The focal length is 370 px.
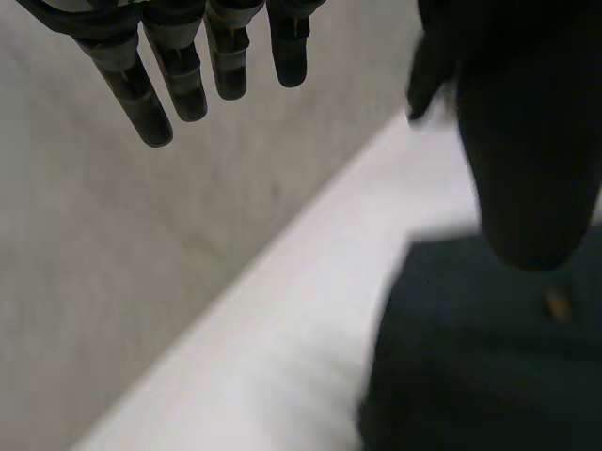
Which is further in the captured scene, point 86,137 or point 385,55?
point 385,55

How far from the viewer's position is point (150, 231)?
1.970 feet

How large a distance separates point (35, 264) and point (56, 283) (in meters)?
0.039

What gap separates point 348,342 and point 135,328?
395 millimetres

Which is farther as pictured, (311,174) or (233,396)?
(311,174)

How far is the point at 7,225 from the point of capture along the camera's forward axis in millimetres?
503

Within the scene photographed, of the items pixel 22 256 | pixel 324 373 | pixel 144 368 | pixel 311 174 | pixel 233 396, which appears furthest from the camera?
pixel 311 174

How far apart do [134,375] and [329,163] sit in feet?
1.766

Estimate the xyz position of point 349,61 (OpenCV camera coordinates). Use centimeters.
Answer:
(10.6, -37.3, 81.9)

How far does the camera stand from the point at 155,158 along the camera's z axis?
0.606m

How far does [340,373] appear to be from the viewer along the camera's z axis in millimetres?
326

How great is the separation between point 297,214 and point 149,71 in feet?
1.187

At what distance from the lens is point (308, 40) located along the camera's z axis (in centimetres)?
76.6

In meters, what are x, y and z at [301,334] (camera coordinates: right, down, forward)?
(-0.001, 0.116, 0.402)

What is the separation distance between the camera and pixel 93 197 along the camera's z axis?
0.559m

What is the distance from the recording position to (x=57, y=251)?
0.534 m

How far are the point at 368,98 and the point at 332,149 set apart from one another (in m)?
0.167

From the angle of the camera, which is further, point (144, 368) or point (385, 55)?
point (385, 55)

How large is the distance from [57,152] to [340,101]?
545mm

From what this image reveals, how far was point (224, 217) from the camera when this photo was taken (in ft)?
2.188

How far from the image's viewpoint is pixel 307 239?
0.611m

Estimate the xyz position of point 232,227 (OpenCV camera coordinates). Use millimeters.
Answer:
(-126, -1, 675)

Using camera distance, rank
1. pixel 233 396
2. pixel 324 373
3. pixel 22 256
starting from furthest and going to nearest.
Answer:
pixel 22 256 > pixel 233 396 > pixel 324 373
